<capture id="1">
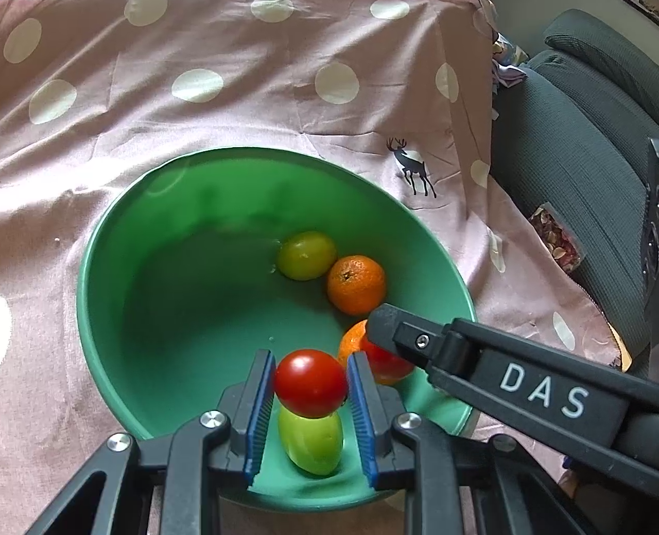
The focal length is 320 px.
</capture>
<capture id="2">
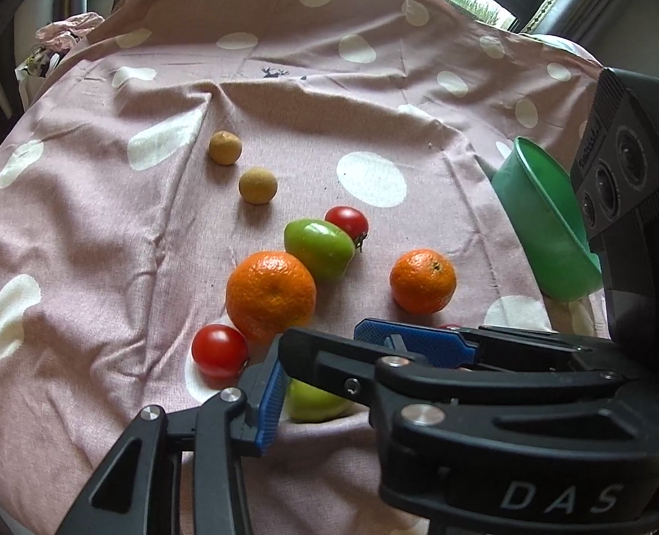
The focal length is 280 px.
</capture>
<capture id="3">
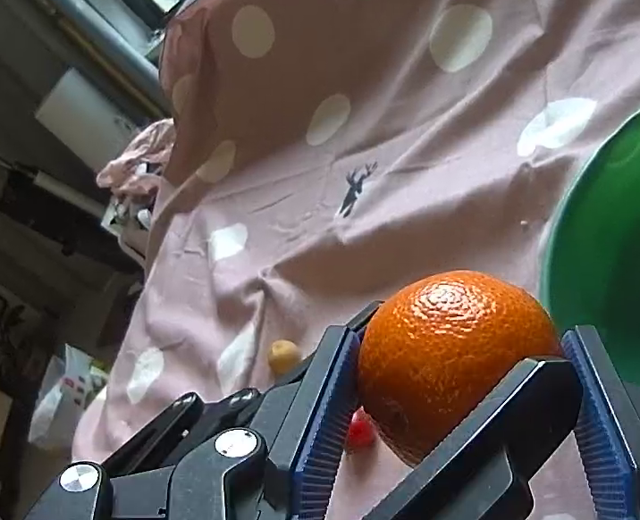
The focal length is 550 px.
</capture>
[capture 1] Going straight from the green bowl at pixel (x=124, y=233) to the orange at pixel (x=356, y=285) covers 5.7 in.
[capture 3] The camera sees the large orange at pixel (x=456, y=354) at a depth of 3.9 in.
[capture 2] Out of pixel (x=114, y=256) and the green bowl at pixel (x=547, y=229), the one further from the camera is the green bowl at pixel (x=547, y=229).
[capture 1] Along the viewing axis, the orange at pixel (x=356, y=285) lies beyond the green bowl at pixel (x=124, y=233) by 3.0 in.
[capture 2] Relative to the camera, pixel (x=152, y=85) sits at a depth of 8.5 in.
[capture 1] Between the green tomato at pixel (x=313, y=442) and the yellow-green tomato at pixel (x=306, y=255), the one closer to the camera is the green tomato.
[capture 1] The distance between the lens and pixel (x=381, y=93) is 16.3 in.
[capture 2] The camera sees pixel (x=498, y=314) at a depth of 7.5 in.
